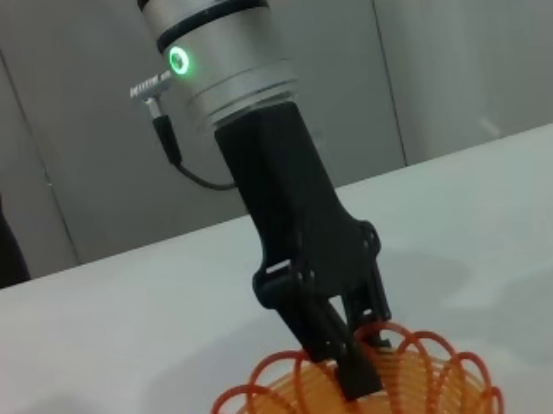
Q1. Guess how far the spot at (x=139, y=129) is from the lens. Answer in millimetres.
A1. Estimated at 2091 millimetres.

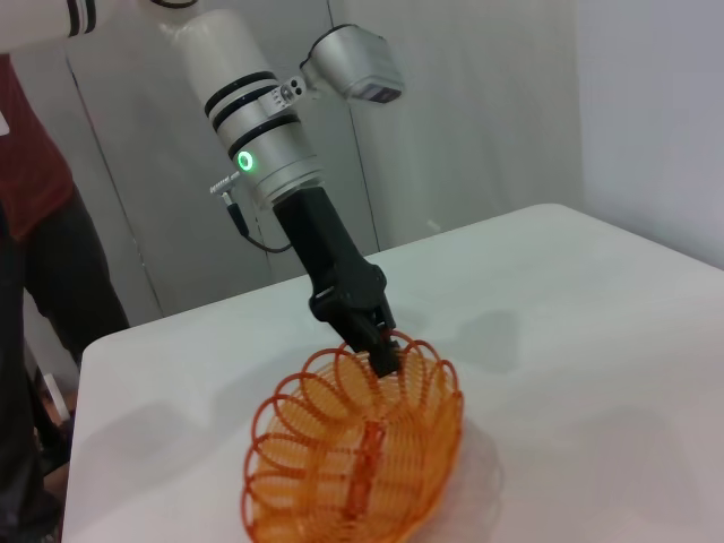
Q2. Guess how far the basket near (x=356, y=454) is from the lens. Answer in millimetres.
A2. Estimated at 478 millimetres.

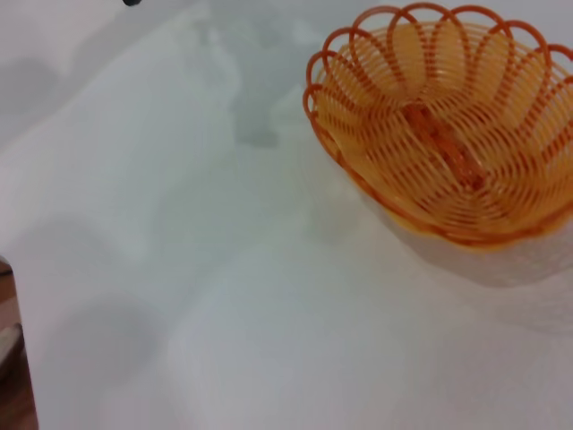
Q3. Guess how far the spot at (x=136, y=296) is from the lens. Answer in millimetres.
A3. Estimated at 329 millimetres.

